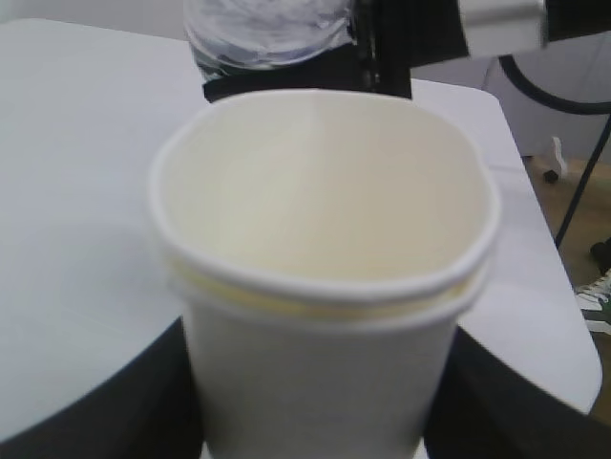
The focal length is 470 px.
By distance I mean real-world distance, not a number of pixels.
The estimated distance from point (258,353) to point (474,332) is 20.0 cm.
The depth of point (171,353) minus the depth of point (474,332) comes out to -15.8 cm.
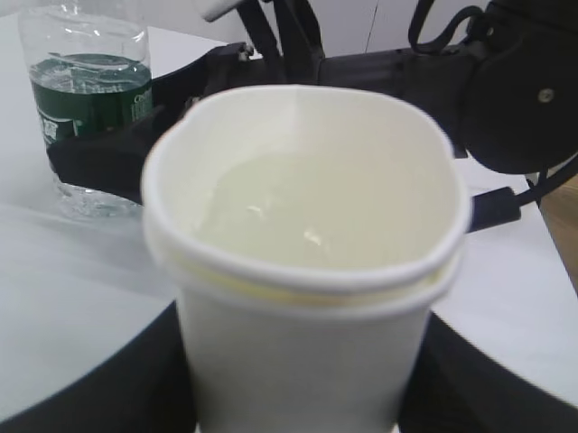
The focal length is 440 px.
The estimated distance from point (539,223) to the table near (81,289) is 29.1 cm.
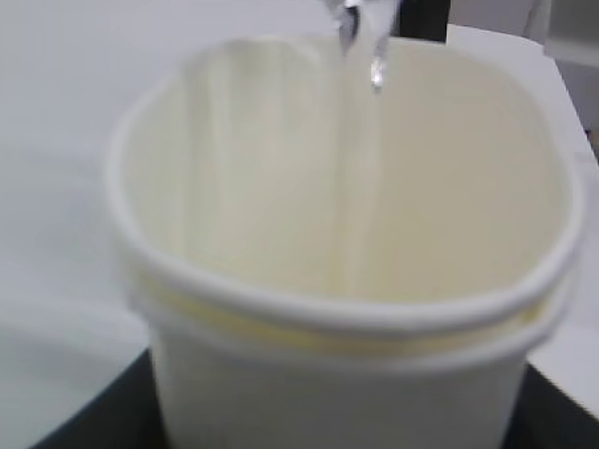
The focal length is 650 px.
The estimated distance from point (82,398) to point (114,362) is 1.6 cm.
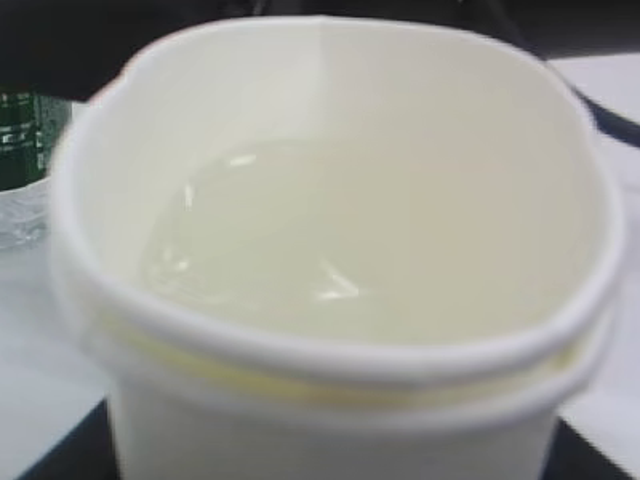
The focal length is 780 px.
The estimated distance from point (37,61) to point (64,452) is 12.0 cm.
